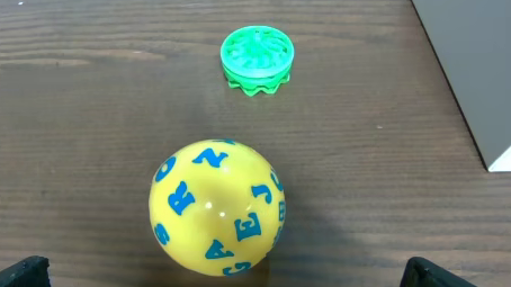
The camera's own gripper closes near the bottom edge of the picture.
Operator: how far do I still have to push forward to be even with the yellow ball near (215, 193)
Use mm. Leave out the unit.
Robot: 59
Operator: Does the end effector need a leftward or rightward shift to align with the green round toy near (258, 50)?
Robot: right
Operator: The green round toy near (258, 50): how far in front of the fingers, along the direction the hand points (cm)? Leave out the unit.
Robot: 19.4
